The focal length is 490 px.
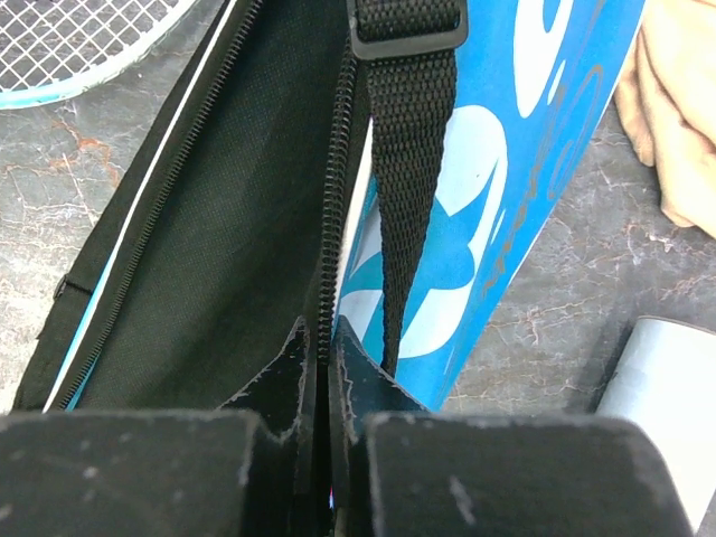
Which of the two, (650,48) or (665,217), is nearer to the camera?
(650,48)

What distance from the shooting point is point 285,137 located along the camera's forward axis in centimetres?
19.1

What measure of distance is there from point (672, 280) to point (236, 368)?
289mm

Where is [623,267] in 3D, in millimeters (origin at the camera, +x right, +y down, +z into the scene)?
(171, 0, 321)

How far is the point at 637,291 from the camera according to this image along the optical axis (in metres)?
0.324

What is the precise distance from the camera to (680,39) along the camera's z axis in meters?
0.292

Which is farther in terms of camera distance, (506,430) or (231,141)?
(231,141)

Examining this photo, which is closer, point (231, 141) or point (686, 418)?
point (231, 141)

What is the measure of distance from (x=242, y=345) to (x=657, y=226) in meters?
0.278

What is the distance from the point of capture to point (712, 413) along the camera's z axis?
26.6cm

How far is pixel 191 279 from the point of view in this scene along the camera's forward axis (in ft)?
0.677

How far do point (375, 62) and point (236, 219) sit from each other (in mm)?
114

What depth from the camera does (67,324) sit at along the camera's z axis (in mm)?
240

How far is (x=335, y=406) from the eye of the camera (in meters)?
0.080

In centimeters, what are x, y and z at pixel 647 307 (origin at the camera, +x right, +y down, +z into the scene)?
(18.9, 2.5, 32.6)

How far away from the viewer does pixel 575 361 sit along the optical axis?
315mm

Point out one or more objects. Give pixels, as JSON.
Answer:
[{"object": "blue cover", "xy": [530, 145]}]

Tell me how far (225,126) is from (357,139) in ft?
0.304
